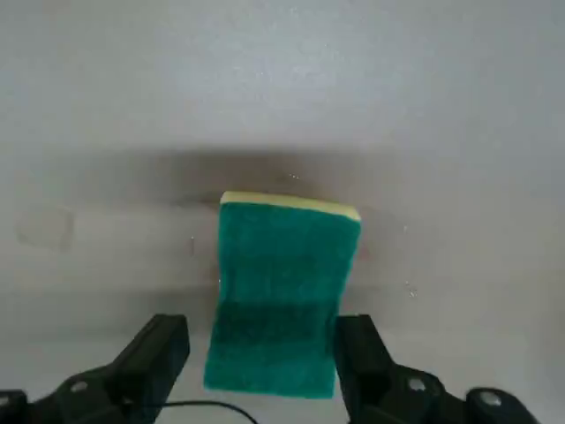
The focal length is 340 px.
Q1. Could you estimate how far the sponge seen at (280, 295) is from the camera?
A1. 0.169 metres

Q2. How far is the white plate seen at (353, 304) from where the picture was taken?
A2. no white plate visible

